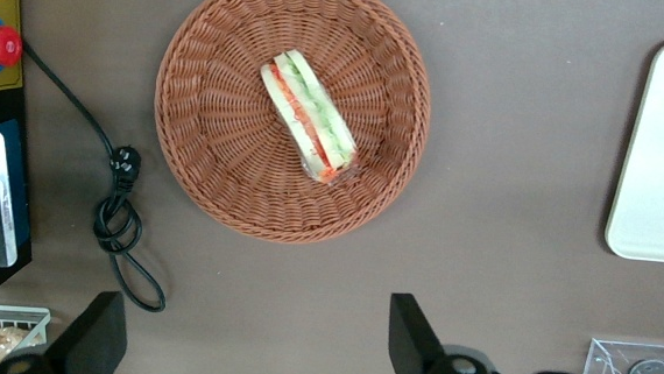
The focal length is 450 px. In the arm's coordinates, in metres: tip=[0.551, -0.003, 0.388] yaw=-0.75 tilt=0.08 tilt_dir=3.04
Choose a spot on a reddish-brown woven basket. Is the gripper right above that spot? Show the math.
Reddish-brown woven basket: pixel (227, 146)
Where the gripper would land: (297, 148)
Gap right in the picture ≈ -0.088 m
Gap up in the picture ≈ -0.016 m
Picture right, in the arm's axes = (cos(yaw), sin(yaw)) = (cos(-0.75), sin(-0.75)) = (0.732, -0.682)
Picture up, in the arm's axes = (-sin(yaw), cos(yaw)) = (0.682, 0.732)
Move = gap right × picture right + gap up × picture up = -0.088 × (0.732, -0.682) + (-0.016) × (0.682, 0.732) = (-0.075, 0.048) m
Target = tip + move = (0.551, -0.003) + (-0.075, 0.048) = (0.476, 0.045) m
Distance to move = √((-0.075)² + 0.048²) = 0.089 m
Lined up (within 0.02 m)? 0.089 ≥ 0.02, so no
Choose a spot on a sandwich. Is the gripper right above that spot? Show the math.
Sandwich: pixel (305, 107)
Where the gripper would land: (297, 148)
Gap right in the picture ≈ 0.008 m
Gap up in the picture ≈ 0.037 m
Picture right, in the arm's axes = (cos(yaw), sin(yaw)) = (cos(-0.75), sin(-0.75)) = (0.732, -0.682)
Picture up, in the arm's axes = (-sin(yaw), cos(yaw)) = (0.682, 0.732)
Move = gap right × picture right + gap up × picture up = 0.008 × (0.732, -0.682) + 0.037 × (0.682, 0.732) = (0.031, 0.022) m
Target = tip + move = (0.551, -0.003) + (0.031, 0.022) = (0.582, 0.019) m
Distance to move = √(0.031² + 0.022²) = 0.038 m
Lined up (within 0.02 m)? 0.038 ≥ 0.02, so no
